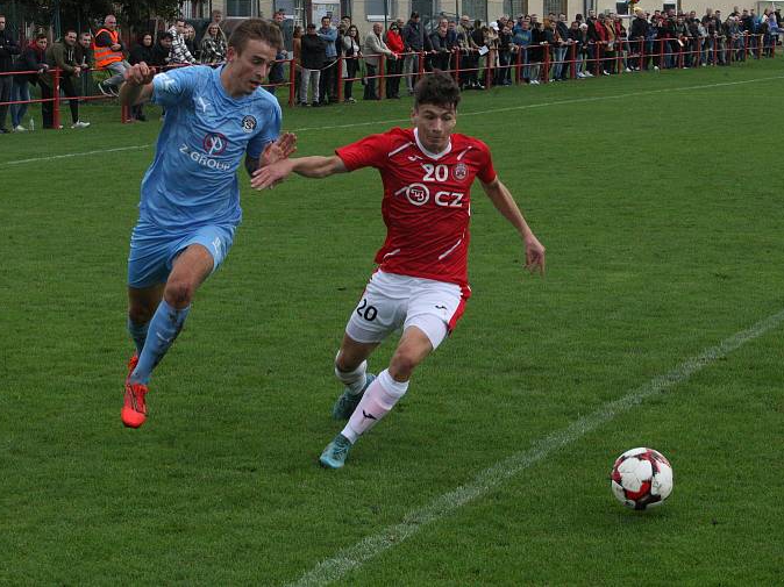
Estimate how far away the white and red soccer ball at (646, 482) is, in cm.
596.5
